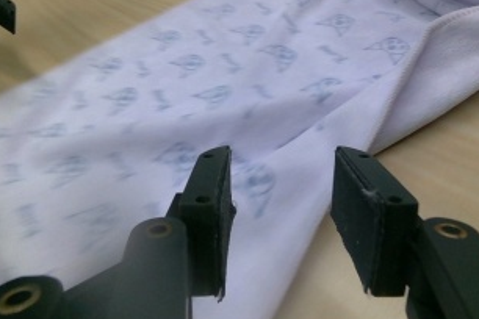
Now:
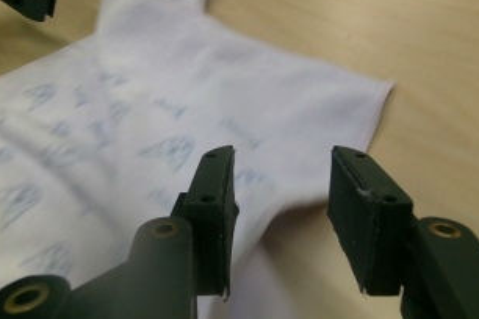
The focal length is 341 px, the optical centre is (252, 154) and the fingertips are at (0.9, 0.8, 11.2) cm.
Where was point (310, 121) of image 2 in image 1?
[322, 122]
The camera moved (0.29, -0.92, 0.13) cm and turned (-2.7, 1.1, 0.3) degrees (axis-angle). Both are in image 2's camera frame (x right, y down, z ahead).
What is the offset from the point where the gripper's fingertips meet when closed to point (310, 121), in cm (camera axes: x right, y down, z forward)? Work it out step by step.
Same point in image 1: (322, 122)
Lens distortion: small
Corrected for the turn = (322, 122) rotated by (2.7, -1.1, -0.3) degrees = (315, 106)
Parallax in y = 106 - 121 = -15 px
Pixels from centre = 106 - 154 = -48 px
Depth = (focal length * move down - pixels from centre * move ahead) / parallax = (341 * (-0.92) - (-48) * 0.13) / (-15) = (-313.72 - (-6.24)) / (-15) = -307.48 / (-15) = 20.5 cm
Right of the camera = (x - centre x) * depth / focal length = (310 - 252) * 20.5 / 341 = 3.5 cm
Down from the camera = (y - centre y) * depth / focal length = (121 - 154) * 20.5 / 341 = -2.0 cm
From the fingertips = (right, down, depth) - fingertips = (3.5, -2.0, 20.5) - (0.9, 0.8, 11.2) = (2.6, -2.8, 9.3) cm
If I closed now, would that point be between the fingertips? no
